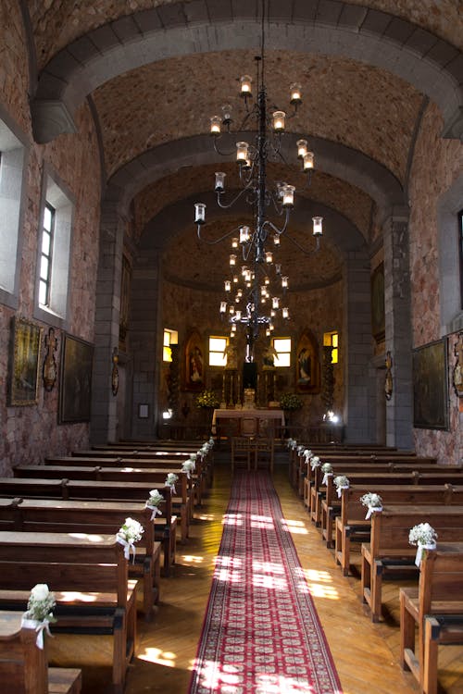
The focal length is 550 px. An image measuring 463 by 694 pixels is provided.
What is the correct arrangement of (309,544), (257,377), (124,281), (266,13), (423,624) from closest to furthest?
(423,624) → (309,544) → (266,13) → (124,281) → (257,377)

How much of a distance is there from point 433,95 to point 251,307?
5905 millimetres

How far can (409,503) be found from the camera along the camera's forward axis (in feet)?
19.6

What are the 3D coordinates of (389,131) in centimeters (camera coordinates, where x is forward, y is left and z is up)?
(1239, -358, 489)

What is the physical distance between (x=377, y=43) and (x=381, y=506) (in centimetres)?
767

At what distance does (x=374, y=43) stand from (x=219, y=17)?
2568mm

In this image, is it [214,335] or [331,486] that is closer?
[331,486]

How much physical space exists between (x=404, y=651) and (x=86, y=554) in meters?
2.34

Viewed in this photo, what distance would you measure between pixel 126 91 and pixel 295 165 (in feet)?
18.7

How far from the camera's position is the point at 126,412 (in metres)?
16.8

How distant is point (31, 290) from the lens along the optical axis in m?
8.60

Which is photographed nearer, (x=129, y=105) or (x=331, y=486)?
(x=331, y=486)

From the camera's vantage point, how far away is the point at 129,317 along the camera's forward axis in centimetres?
1730

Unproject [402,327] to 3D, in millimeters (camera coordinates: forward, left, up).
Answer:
(12867, -4026, 469)

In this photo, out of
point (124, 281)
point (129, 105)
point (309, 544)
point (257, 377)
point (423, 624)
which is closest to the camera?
point (423, 624)

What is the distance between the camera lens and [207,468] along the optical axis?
12242 mm

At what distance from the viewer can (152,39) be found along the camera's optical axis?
8977mm

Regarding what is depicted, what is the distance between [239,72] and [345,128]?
2.94m

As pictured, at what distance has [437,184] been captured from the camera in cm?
1084

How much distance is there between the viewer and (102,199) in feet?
42.7

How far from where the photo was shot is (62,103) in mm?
8375

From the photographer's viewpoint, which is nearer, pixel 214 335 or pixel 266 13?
pixel 266 13

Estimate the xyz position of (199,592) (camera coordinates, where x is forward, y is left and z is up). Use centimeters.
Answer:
(542, 32, -244)
